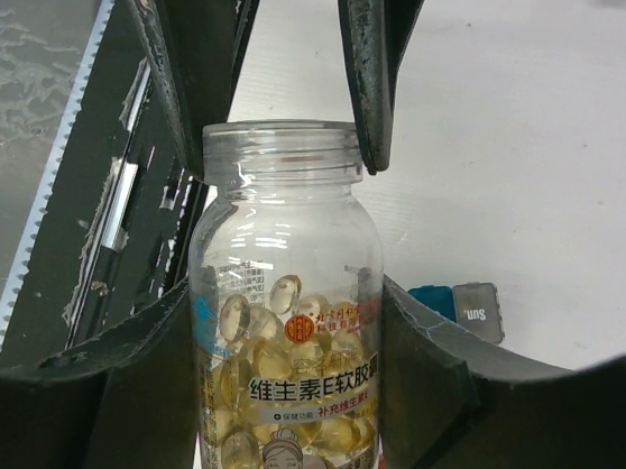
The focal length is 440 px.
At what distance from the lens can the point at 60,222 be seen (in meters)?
0.334

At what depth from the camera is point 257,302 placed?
0.094 metres

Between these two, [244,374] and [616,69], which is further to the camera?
[616,69]

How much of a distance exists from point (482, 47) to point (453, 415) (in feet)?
1.127

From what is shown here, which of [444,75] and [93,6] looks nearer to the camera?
[444,75]

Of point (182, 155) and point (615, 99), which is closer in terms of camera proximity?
point (182, 155)

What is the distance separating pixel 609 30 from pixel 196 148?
370 mm

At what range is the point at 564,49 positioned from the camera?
0.337 m

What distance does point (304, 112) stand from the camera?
13.51 inches

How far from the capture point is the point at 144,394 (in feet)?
0.253

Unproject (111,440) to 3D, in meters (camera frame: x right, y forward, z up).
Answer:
(-0.030, 0.064, -0.031)

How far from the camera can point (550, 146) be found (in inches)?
12.70

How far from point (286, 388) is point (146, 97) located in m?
0.325

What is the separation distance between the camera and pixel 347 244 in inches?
3.82

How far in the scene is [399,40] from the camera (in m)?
0.102

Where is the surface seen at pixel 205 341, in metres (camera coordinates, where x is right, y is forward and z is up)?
(-0.025, 0.101, -0.025)

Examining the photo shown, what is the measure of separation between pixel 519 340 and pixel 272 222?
26.0cm
